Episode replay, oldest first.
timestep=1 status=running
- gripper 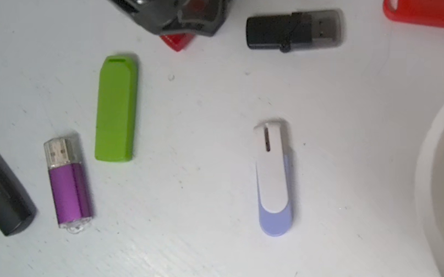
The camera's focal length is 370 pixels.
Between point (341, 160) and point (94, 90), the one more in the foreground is point (341, 160).
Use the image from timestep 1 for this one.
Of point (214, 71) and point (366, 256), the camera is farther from point (214, 71).
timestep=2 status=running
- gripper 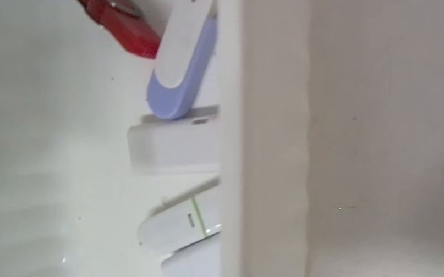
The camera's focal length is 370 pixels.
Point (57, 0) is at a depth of 20.0 cm.
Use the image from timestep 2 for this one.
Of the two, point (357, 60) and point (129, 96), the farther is point (129, 96).
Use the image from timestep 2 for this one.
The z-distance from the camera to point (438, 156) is 10.8 cm.
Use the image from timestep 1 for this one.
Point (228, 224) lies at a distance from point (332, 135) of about 7.6 cm.
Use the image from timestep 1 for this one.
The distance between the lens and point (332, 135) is 20.3 cm.
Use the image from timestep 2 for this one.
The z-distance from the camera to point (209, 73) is 15.7 cm.
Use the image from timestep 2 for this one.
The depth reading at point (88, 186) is 20.0 cm.
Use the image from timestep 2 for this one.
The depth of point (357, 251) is 12.6 cm.
